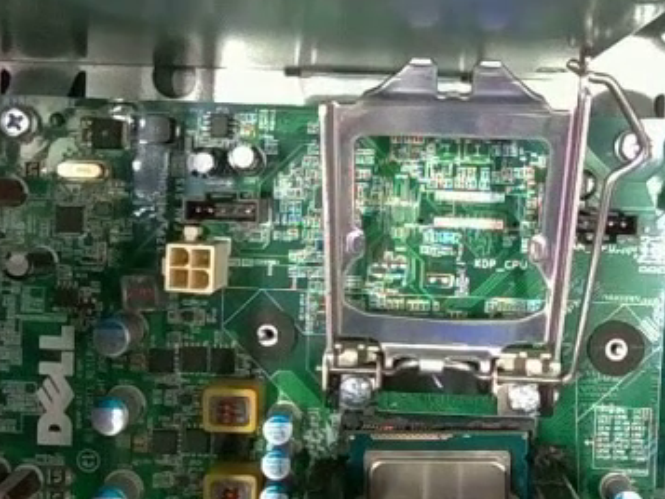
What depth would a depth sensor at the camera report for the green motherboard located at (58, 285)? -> 6.5 inches
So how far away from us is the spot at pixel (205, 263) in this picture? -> 6.1 inches
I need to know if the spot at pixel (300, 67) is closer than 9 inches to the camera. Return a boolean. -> true
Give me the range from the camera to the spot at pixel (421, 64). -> 5.0 inches
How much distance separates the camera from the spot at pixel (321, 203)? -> 6.2 inches
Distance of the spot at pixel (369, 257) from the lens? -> 6.2 inches
